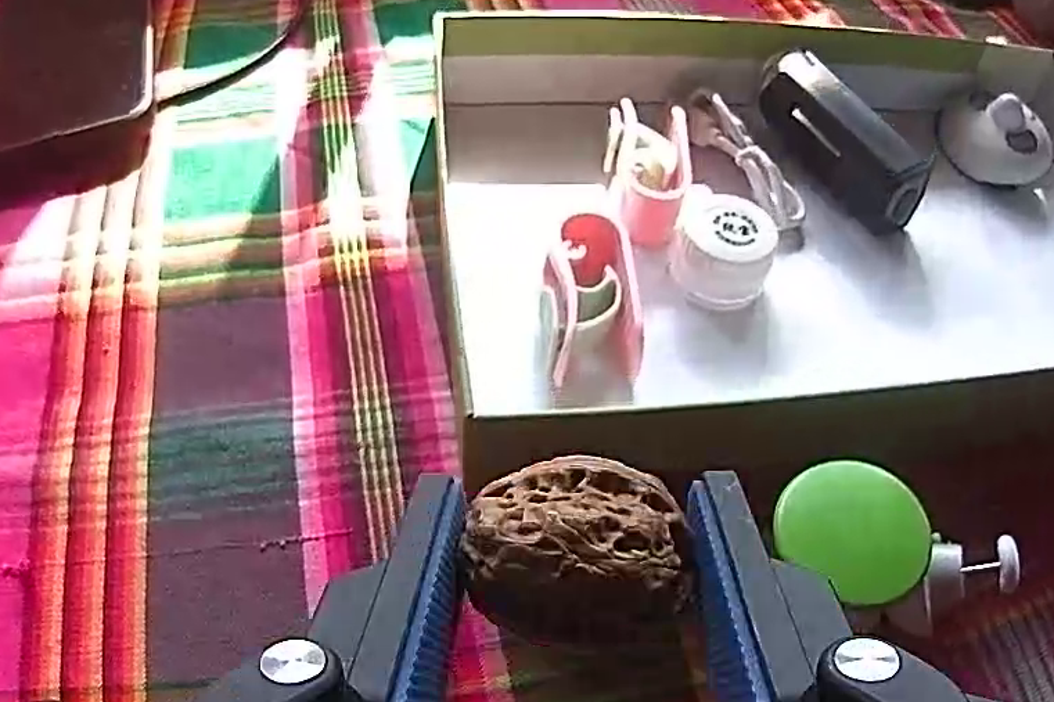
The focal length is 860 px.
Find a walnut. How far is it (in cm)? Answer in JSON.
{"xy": [576, 554], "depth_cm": 10.2}
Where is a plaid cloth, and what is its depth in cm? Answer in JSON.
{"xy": [184, 405], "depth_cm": 19.4}
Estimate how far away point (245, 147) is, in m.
0.258
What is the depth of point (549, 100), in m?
0.278
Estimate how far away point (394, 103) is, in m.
0.279
